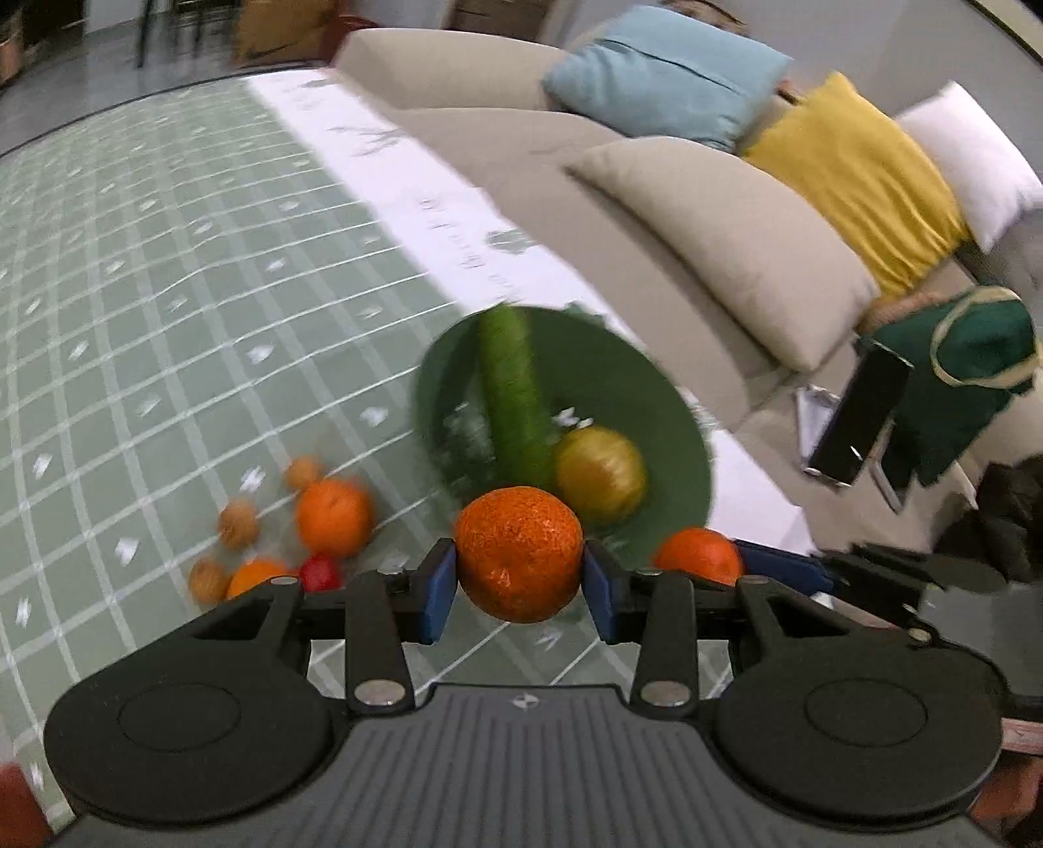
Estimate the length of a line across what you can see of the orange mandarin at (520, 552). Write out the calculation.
True span ≈ 4.2 cm
Opposite edges: (512, 486), (529, 624)
Apparent span = √((529 - 512)² + (624 - 486)²) = 139 px
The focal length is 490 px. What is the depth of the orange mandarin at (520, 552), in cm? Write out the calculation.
Depth = focal length × true span / apparent span = 490 × 4.2 / 139 = 14.8 cm
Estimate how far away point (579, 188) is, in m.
0.619
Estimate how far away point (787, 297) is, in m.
0.500
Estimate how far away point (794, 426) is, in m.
0.503
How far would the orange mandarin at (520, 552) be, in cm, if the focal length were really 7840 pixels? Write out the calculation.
Depth = focal length × true span / apparent span = 7840 × 4.2 / 139 = 236.9 cm
